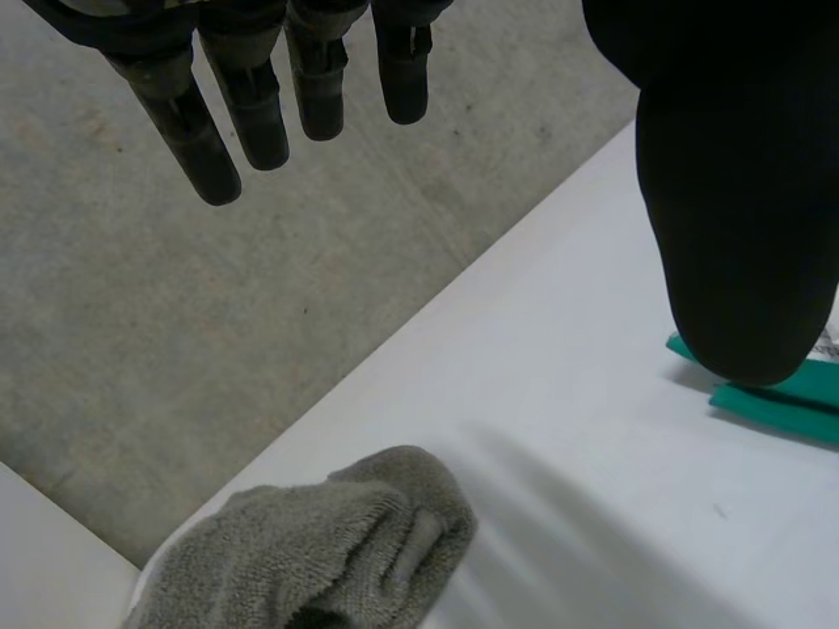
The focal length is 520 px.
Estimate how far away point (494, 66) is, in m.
0.70
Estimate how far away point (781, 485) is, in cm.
19.8
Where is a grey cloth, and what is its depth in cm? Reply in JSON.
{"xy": [328, 551], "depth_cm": 24.2}
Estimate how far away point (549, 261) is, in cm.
53.4
